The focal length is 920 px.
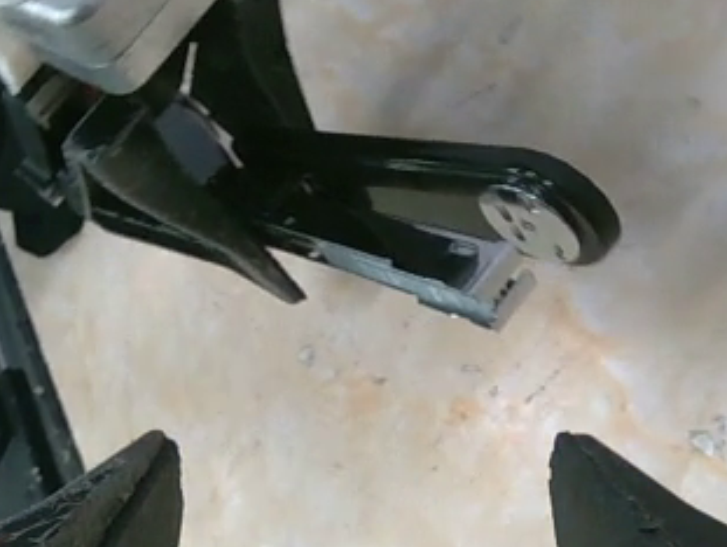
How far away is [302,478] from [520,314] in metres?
0.118

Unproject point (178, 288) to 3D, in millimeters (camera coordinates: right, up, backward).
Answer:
(-88, -8, -443)

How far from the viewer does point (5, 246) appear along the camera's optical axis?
0.603 metres

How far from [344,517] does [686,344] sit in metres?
0.148

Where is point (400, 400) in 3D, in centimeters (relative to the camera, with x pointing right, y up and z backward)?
(1.3, -4.6, -32.6)

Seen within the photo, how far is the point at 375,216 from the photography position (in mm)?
254

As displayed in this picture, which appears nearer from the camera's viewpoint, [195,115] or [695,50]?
[695,50]

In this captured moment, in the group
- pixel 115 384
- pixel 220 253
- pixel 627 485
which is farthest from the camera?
pixel 115 384

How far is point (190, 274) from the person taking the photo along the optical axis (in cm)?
43.8

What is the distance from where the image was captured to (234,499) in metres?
0.387

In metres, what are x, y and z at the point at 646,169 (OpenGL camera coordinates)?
(0.083, 0.030, -0.269)

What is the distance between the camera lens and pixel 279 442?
1.217ft

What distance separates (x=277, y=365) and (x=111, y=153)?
6.46 inches

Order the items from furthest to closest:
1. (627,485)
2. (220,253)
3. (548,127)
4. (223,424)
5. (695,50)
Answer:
(223,424), (220,253), (548,127), (695,50), (627,485)

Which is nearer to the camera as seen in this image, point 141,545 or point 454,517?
point 141,545

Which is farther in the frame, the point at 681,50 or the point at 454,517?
the point at 454,517

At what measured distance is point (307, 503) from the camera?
35.3 cm

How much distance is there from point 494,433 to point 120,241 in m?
0.271

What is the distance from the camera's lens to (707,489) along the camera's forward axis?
0.239 m

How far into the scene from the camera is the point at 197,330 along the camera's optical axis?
426mm

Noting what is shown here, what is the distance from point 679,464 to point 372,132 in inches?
6.98

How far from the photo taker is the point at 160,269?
1.504 ft

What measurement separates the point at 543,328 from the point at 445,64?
10.9cm
